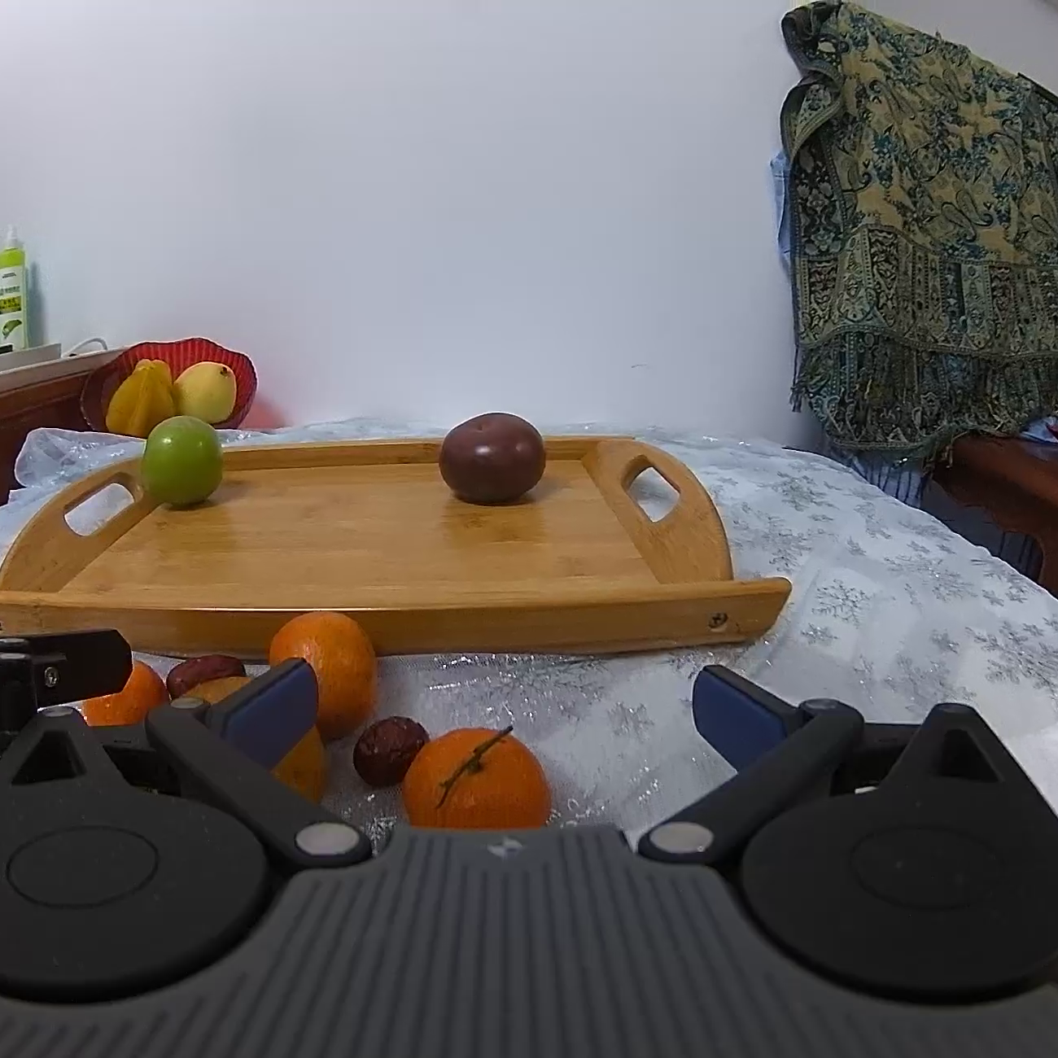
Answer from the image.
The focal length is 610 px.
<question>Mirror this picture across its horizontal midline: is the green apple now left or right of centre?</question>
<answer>Left.</answer>
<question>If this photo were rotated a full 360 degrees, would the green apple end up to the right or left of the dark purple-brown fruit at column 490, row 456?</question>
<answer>Left.</answer>
